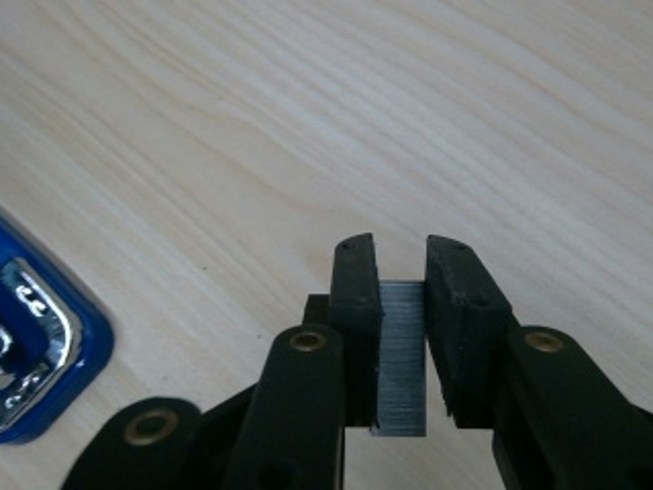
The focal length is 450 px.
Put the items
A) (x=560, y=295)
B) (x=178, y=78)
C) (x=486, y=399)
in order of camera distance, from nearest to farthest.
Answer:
(x=486, y=399) → (x=560, y=295) → (x=178, y=78)

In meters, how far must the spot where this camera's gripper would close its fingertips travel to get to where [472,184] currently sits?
0.078

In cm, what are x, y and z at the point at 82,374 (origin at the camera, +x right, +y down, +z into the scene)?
(-8.9, 4.7, 16.9)

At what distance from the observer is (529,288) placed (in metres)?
0.160

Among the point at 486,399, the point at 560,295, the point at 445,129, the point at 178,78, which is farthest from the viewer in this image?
the point at 178,78

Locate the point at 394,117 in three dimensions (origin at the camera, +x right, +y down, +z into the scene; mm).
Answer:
(29, -53, 183)

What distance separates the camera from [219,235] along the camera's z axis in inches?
7.21

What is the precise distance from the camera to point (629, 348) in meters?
0.150

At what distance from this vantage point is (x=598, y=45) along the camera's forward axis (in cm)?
17.6

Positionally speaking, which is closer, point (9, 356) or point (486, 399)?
point (486, 399)

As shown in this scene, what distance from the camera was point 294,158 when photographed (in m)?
0.186

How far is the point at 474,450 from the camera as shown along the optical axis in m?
0.151

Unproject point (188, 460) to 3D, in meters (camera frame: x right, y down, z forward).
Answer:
(-0.016, 0.026, 0.055)

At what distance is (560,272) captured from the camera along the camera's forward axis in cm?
15.9

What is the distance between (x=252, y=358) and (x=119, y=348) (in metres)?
0.053

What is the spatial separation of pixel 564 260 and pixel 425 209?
0.055 meters

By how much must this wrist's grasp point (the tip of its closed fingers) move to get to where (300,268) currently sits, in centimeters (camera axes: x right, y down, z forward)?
(-2.7, 0.3, 6.3)

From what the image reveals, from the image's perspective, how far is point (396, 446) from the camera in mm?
155

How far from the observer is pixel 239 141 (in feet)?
0.627

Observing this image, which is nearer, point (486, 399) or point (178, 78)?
point (486, 399)

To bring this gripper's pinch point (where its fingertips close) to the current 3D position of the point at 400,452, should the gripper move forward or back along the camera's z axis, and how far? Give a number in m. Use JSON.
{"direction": "forward", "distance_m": 0.043}

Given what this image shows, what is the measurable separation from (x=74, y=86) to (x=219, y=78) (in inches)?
2.69

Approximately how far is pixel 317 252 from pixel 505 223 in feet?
0.241

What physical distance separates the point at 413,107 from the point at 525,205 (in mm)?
61

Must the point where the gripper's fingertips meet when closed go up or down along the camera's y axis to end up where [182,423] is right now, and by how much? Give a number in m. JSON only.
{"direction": "down", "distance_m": 0.017}

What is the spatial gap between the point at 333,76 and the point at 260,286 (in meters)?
0.095
